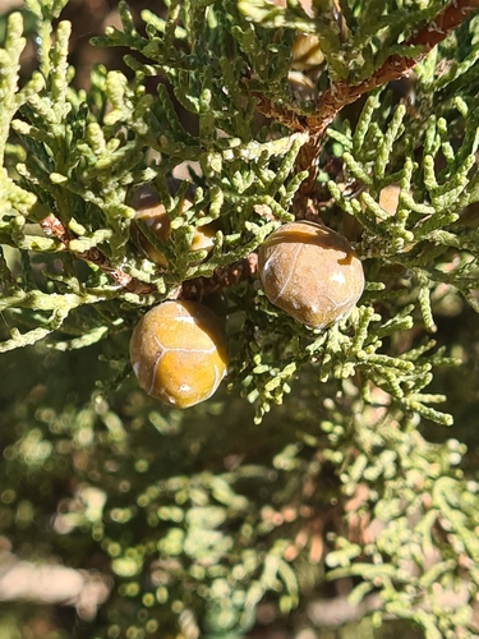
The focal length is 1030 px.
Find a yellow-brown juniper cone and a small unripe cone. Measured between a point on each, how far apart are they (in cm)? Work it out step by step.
Yellow-brown juniper cone: at (179, 353), depth ≈ 10.1 cm
Small unripe cone: at (311, 272), depth ≈ 9.4 cm
Difference in the image plane ≈ 1.5 cm
Depth difference = 10.1 - 9.4 = 0.7 cm
Straight-line distance = √(difference in the image plane² + depth difference²) = √(1.5² + 0.7²) = 1.7 cm
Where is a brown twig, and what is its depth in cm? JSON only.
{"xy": [144, 289], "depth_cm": 10.5}
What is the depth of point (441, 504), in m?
0.137
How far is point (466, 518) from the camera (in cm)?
14.1
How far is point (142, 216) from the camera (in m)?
0.104
